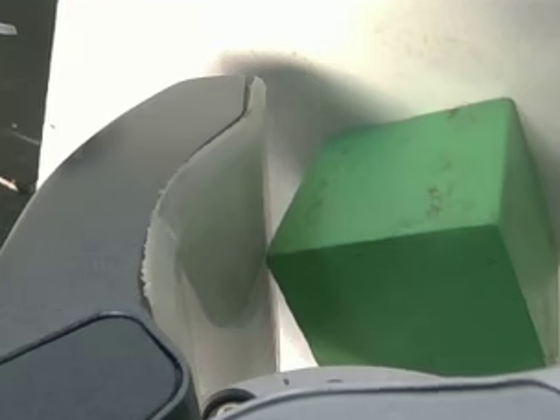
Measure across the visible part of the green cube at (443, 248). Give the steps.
Physical size ≈ 5.2 cm
Opposite edges: (281, 285), (547, 226)
Size in the image = √((547 − 281)² + (285 − 226)²) = 272 px
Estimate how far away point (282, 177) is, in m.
0.164
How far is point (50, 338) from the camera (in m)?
0.073
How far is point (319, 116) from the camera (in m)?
0.152
